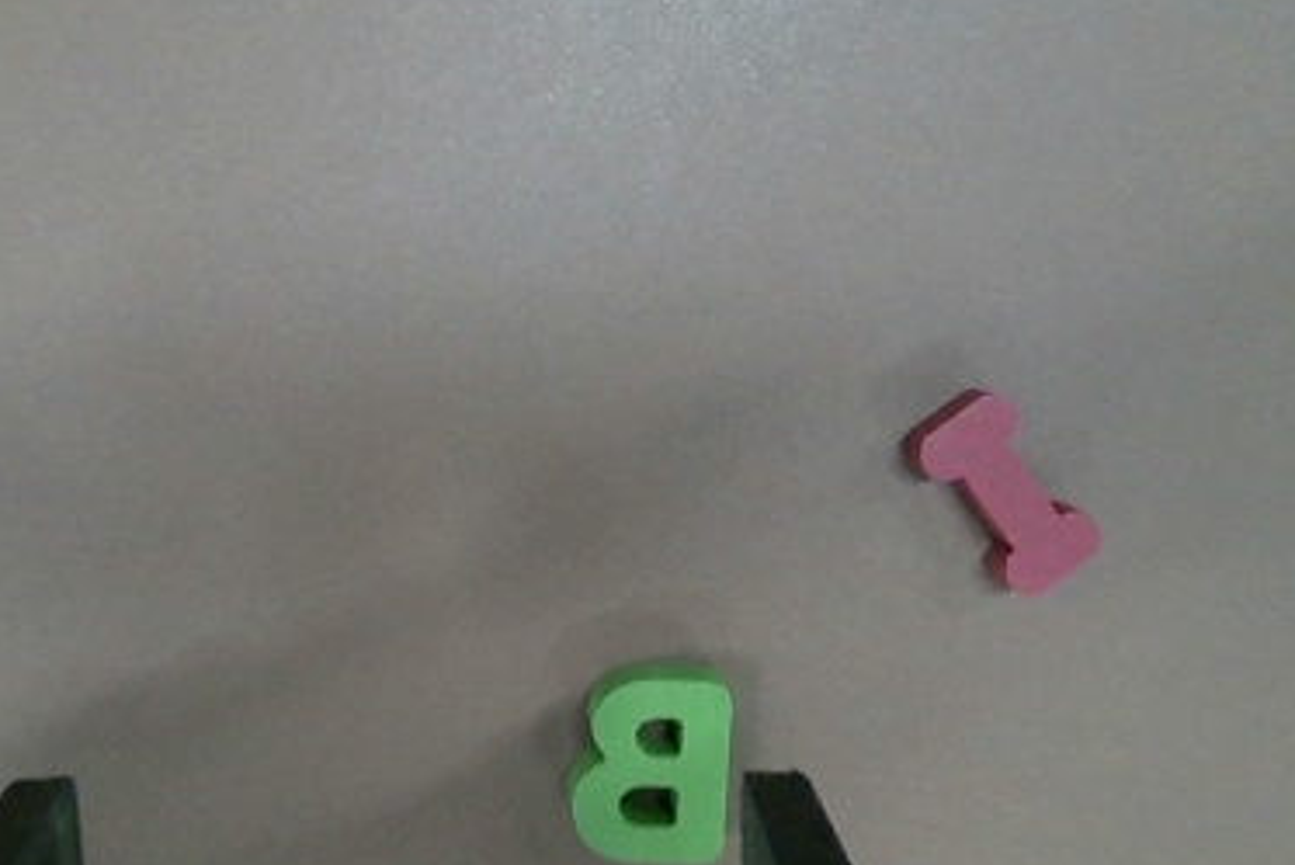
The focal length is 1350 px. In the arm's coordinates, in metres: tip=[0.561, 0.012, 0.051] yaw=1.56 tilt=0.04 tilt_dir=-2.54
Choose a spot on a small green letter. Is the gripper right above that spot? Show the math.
Small green letter: at (650, 786)
Where the gripper would land: (438, 660)
Error right in the image ≈ 0.034 m
Error up in the image ≈ -0.019 m
Image right, in the arm's axes = (cos(yaw), sin(yaw)) = (cos(1.56), sin(1.56)) = (0.011, 1.000)
Image up, in the arm's axes = (-sin(yaw), cos(yaw)) = (-1.000, 0.011)
Move = error right * image right + error up * image up = 0.034 * (0.011, 1.000) + (-0.019) * (-1.000, 0.011) = (0.019, 0.034) m
Goal = tip + move = (0.561, 0.012) + (0.019, 0.034) = (0.580, 0.046) m
Length of the move = sqrt(0.019^2 + 0.034^2) = 0.039 m
Lined up (within 0.02 m)? 0.039 >= 0.02, so no
